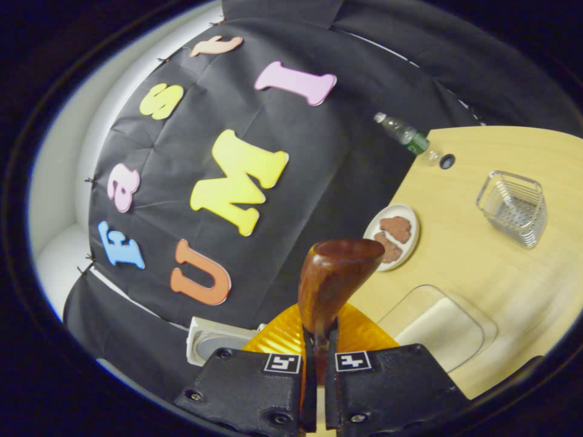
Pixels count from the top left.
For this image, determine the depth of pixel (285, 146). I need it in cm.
64

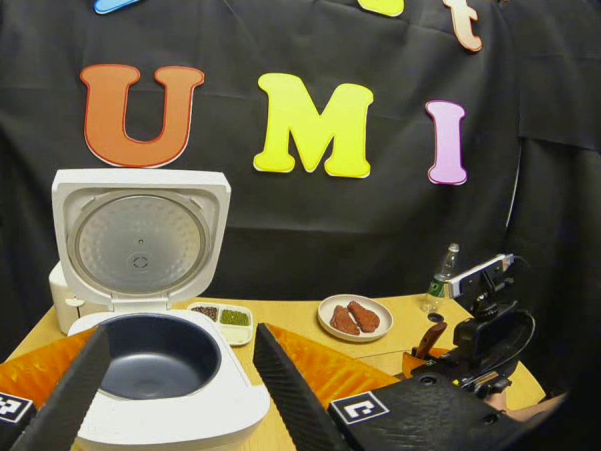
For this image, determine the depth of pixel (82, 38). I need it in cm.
53

